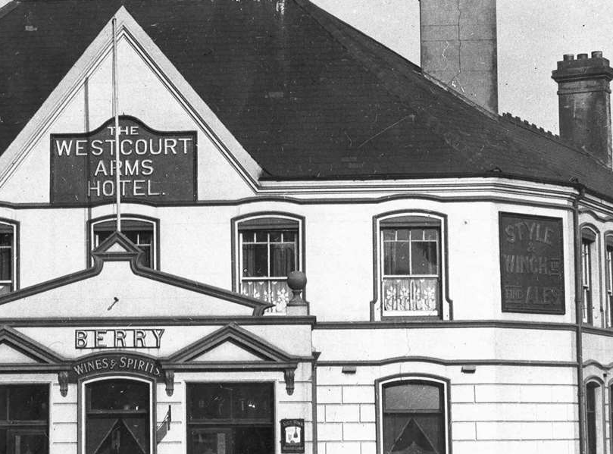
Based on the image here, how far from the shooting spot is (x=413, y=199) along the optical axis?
90.4 ft

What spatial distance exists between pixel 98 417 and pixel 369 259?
640 cm

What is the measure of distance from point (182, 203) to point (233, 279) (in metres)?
1.87

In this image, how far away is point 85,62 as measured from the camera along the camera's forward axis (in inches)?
1098

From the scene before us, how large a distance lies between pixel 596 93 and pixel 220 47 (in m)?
13.4

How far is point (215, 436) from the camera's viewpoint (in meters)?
24.9

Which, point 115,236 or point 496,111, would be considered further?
point 496,111

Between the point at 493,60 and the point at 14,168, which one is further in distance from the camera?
the point at 493,60

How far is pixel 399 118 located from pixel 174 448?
28.6 feet

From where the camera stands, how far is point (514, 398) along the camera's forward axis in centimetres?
2718

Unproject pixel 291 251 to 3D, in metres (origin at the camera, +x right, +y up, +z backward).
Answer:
(-0.31, -0.49, -27.71)

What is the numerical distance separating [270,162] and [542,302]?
6.23 meters

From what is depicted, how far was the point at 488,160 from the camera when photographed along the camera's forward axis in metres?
27.8

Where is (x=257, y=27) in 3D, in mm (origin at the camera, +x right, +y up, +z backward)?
(-1144, 4598, -31551)

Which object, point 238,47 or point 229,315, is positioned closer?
point 229,315

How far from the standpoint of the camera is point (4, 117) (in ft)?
95.4

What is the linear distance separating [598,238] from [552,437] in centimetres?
498

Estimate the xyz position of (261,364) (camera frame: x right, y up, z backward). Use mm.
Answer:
(-830, -2511, -24773)

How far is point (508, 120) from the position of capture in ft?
113

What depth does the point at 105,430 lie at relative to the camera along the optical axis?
24859mm

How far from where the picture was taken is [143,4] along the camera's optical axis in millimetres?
32457
